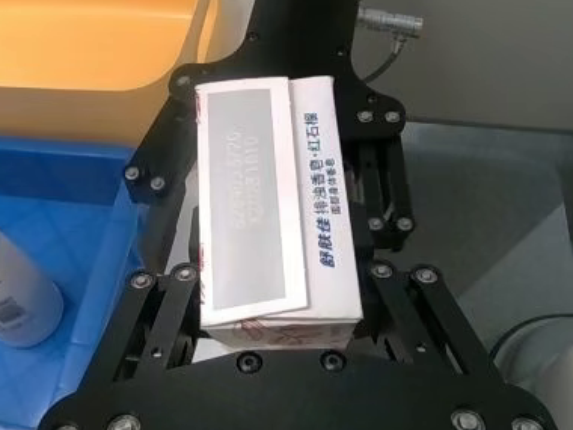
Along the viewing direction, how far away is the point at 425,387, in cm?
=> 11.7 cm.
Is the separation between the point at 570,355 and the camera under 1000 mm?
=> Yes.
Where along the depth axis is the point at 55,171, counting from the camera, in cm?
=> 40.5 cm.
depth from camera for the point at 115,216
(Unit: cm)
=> 35.7 cm.
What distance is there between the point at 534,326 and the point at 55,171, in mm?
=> 977 mm.
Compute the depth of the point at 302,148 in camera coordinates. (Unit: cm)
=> 15.1 cm.
